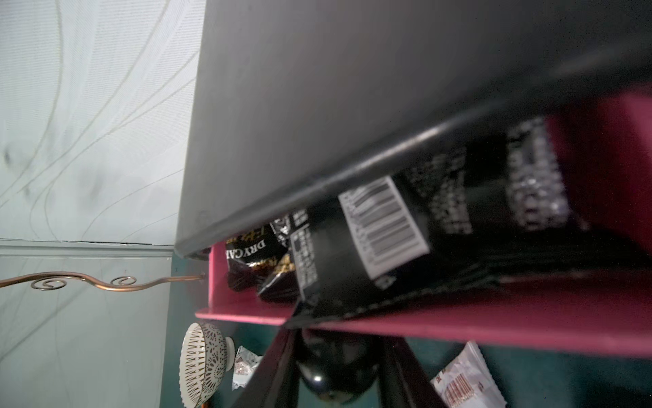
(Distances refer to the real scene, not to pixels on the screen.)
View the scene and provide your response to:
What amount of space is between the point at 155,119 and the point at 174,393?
0.568 metres

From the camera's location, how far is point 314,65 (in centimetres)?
6.3

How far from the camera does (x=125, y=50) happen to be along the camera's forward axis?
0.259 m

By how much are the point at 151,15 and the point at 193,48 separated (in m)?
0.042

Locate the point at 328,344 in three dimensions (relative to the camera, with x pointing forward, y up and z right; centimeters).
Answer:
(7.1, -4.2, 0.0)

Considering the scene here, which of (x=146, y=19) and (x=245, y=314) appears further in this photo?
(x=146, y=19)

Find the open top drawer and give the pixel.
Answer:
(458, 332)

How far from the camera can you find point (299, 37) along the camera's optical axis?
0.070 m

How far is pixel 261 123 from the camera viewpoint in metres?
0.077

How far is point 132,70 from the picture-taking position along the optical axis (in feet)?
0.912

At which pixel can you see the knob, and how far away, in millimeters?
(331,374), 69 millimeters

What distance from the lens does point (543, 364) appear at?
15.5 centimetres

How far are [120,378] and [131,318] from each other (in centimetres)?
13.3

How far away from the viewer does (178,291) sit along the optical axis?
64.2 cm

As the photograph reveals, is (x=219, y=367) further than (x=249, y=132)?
Yes

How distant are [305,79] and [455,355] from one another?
0.735 ft

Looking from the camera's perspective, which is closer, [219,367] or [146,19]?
[146,19]

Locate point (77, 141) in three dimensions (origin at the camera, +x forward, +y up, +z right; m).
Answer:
(0.346, 0.083, -0.383)

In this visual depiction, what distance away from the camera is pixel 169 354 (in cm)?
59.5
